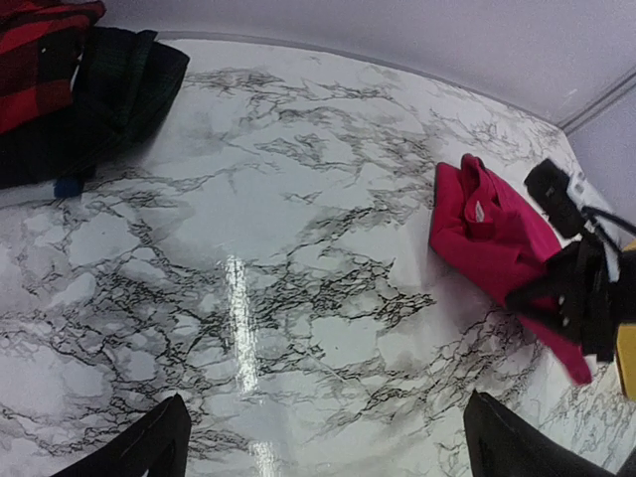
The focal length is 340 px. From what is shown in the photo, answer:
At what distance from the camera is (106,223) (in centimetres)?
22.0

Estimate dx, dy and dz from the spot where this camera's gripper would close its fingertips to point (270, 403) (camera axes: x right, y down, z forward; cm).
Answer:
(-3.9, 6.1, 12.8)

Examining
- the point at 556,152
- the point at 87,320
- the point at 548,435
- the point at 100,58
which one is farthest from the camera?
the point at 556,152

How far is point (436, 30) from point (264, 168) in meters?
0.332

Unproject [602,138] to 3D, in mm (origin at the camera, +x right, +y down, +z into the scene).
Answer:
(652, -250, 570)

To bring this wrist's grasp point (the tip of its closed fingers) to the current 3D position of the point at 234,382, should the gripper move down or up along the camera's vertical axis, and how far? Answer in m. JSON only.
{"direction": "down", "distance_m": 0.043}

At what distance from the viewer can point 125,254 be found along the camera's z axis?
219mm

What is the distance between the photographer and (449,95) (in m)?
0.451

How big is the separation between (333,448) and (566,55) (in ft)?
2.275

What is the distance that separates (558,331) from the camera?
0.724ft

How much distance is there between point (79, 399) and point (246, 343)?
133 mm

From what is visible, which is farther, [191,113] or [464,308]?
[464,308]

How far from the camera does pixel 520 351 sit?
0.324m

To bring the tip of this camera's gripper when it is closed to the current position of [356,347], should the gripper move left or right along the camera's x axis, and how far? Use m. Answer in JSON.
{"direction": "right", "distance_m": 0.025}

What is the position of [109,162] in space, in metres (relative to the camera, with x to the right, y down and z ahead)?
(-0.180, -0.070, 0.236)

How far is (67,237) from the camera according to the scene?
0.204 meters

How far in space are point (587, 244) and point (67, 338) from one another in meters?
0.390

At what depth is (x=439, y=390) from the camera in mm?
272

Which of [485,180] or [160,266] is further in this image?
[485,180]

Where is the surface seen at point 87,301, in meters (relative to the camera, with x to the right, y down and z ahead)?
(-0.169, 0.040, 0.197)

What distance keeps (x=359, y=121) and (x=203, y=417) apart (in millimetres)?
320

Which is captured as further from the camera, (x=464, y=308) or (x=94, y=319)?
(x=464, y=308)

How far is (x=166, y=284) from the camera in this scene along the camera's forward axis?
0.224 metres

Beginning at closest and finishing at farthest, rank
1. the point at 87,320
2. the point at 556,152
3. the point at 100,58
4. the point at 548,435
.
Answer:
1. the point at 87,320
2. the point at 100,58
3. the point at 548,435
4. the point at 556,152

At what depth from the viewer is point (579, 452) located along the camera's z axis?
0.311 meters

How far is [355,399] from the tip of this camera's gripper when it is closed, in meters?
0.167

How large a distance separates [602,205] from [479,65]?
389 mm
